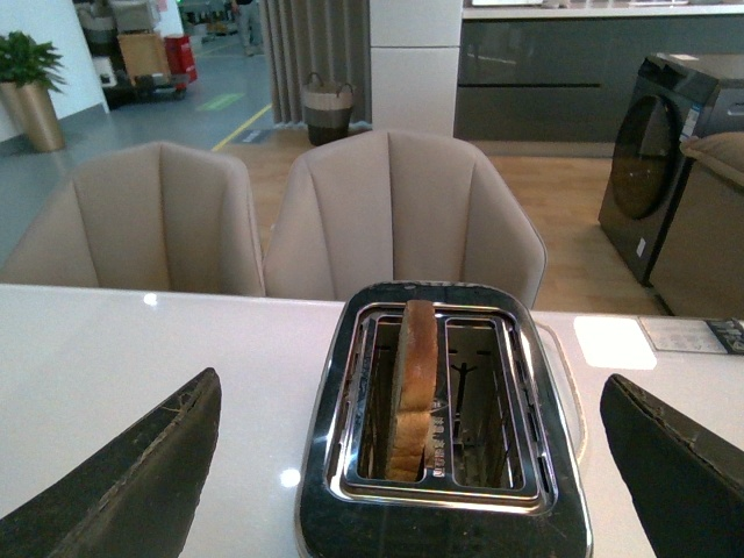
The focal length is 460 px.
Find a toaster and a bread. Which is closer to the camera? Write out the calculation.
Toaster: at (496, 493), depth ≈ 23.9 cm
Bread: at (414, 372), depth ≈ 26.6 cm
Comparison: 23.9 < 26.6
Answer: toaster
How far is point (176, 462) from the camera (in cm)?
7.9
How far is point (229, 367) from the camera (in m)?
0.61
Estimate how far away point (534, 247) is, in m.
0.82
